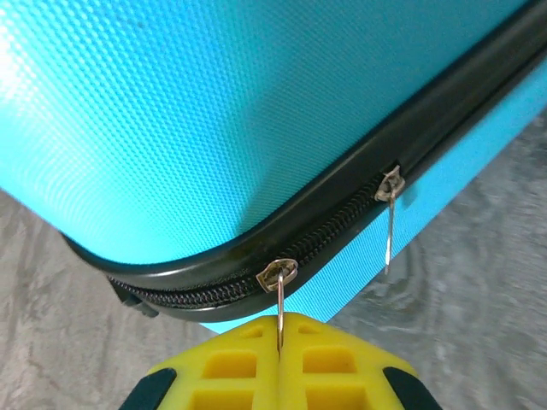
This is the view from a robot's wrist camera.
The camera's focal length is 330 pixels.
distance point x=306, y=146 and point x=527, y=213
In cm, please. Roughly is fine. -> about 18 centimetres
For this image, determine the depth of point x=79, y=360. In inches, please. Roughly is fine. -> about 8 inches
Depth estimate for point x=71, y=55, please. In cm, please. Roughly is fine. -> about 5 centimetres
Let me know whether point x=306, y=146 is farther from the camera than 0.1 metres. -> no
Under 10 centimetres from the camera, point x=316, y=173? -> yes
